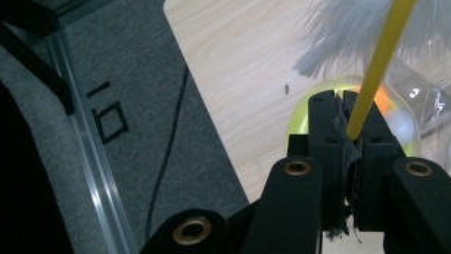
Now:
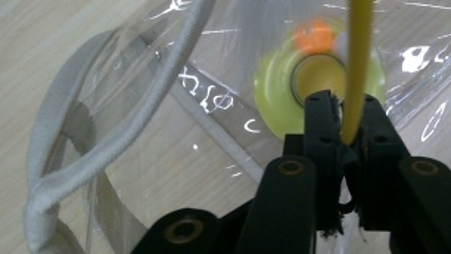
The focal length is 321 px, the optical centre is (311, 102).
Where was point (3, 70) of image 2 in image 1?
[265, 24]
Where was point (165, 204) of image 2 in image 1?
hidden
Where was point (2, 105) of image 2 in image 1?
[259, 42]
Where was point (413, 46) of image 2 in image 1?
out of view
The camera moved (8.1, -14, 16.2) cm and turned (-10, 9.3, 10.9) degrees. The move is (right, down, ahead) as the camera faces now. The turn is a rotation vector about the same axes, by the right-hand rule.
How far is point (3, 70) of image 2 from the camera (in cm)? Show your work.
Same point in image 1: (265, 24)
Lens distortion: small
Without the rotation = (265, 24) rotated by (10, -9.3, -10.9) degrees = (184, -27)
Parallax in x = 184 - 3 = 181 px
Pixels from centre = 184 - 311 = -127 px
Depth = (focal length * move right - pixels from centre * move ahead) / parallax = (321 * 8.1 - (-127) * 16.2) / 181 = (2600.1 - (-2057.4)) / 181 = 4657.5 / 181 = 25.7 cm
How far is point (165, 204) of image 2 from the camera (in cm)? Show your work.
Same point in image 1: hidden, so can't triangulate
Estimated depth ~ 25.5 cm
